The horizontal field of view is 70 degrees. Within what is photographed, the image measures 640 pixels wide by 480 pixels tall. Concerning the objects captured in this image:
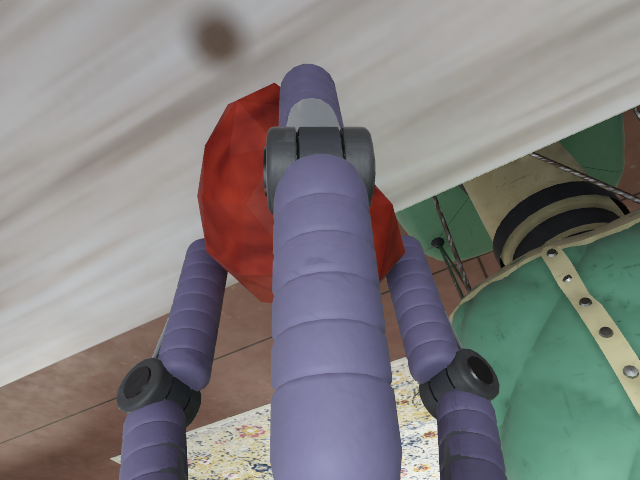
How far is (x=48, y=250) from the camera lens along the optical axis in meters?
0.219

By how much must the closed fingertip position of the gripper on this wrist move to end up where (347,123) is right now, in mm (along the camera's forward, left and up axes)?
(52, -15, 43)

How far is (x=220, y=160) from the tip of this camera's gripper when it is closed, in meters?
0.032

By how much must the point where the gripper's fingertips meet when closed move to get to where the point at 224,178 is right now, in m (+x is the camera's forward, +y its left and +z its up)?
(-0.021, 0.020, 0.011)

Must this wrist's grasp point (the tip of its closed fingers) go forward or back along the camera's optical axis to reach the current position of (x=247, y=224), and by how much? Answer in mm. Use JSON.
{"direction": "back", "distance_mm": 25}

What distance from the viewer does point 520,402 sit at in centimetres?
35.7

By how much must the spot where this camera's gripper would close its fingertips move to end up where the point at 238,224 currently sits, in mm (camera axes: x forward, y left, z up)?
(-23, 16, 0)

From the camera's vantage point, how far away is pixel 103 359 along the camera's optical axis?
146.7cm

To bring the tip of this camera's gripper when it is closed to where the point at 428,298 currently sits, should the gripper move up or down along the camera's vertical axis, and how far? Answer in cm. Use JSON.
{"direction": "down", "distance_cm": 2.0}

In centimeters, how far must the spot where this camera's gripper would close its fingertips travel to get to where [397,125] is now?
7.8

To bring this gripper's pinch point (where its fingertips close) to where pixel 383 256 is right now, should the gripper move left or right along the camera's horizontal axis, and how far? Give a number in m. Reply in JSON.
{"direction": "right", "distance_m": 0.020}

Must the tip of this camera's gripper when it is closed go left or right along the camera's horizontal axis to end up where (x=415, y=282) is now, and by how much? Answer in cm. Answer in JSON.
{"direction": "right", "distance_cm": 3.1}

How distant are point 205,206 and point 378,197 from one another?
44 mm

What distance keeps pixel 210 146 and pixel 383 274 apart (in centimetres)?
5.6

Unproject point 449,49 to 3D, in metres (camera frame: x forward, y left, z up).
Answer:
(0.166, -0.047, 0.070)

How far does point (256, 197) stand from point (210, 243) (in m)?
0.025

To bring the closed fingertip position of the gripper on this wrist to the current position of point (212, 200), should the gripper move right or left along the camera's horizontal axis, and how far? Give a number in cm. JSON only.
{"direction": "left", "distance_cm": 2.3}

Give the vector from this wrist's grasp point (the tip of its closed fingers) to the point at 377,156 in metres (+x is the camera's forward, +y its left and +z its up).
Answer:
(0.063, -0.028, 0.032)

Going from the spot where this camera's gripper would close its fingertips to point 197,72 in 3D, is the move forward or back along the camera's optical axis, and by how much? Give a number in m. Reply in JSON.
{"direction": "forward", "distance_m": 0.036}

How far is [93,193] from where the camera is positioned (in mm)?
199
